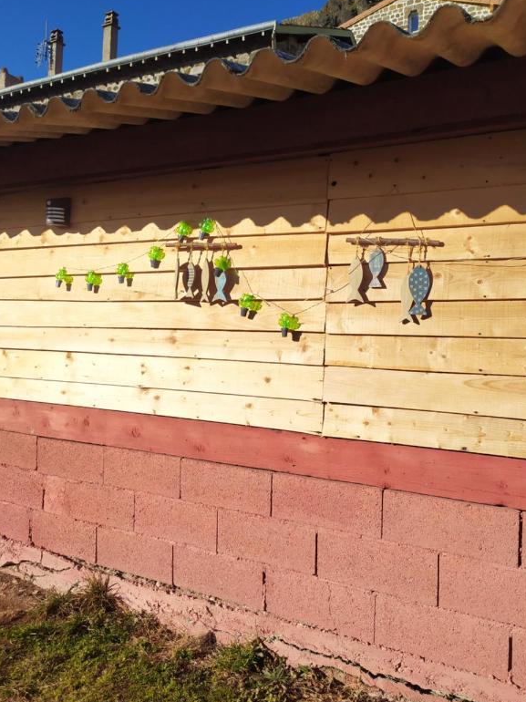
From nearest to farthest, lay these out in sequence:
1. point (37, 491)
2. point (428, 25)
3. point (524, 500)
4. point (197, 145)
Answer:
point (428, 25) → point (524, 500) → point (197, 145) → point (37, 491)

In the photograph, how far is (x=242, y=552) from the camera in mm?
4025

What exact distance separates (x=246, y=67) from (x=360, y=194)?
3.19ft

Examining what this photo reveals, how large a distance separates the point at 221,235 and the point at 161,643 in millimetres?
2590

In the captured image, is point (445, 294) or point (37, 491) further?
point (37, 491)

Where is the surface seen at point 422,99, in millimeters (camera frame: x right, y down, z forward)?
(845, -1330, 3380)

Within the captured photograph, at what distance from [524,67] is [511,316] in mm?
1216

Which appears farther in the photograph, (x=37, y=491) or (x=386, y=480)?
(x=37, y=491)

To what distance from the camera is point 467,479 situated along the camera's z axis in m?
3.34

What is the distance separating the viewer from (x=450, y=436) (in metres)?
3.38

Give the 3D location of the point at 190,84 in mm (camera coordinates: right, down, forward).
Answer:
(-373, -1367, 3294)

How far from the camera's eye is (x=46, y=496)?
4963 millimetres

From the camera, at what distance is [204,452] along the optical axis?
4194 millimetres

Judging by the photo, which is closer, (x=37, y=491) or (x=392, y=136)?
(x=392, y=136)

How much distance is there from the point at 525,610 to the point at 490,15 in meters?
2.71

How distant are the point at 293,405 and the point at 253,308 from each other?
0.65 metres

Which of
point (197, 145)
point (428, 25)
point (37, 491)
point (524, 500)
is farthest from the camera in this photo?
point (37, 491)

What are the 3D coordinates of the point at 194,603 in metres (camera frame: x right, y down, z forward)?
(-0.44, 1.63, 4.20)

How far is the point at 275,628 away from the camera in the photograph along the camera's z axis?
3.88 metres

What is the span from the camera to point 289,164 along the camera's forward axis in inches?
155

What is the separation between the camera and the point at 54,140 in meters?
4.81

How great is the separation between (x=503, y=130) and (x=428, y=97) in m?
0.43

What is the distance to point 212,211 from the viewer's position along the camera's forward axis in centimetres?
422
